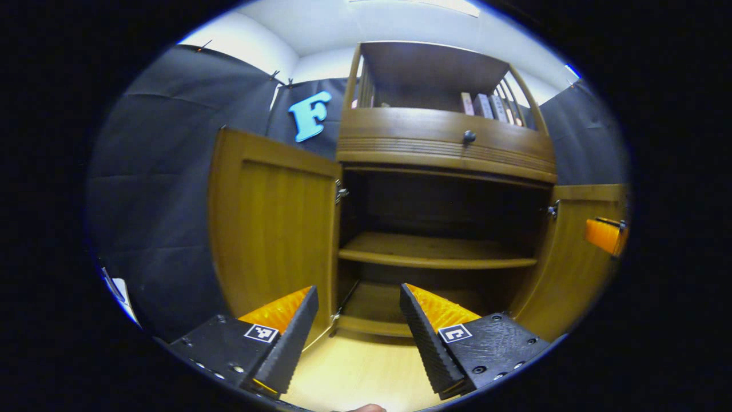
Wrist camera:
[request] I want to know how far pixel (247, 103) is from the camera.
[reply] 22.9 inches.
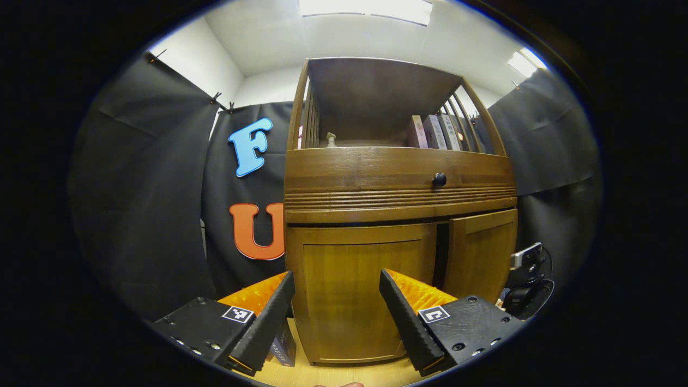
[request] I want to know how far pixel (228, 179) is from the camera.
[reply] 26.0 inches.
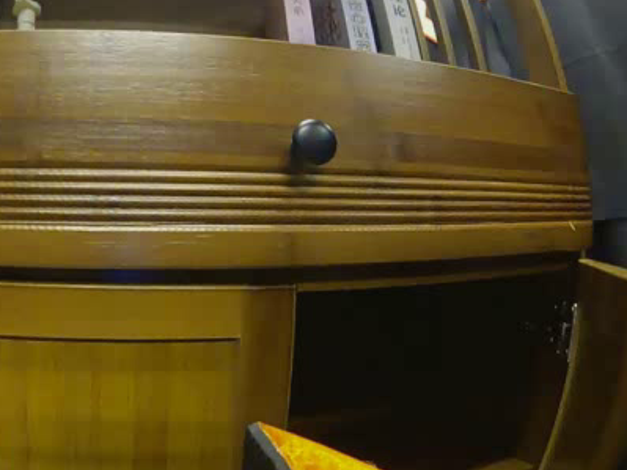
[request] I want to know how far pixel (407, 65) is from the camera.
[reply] 12.2 inches.
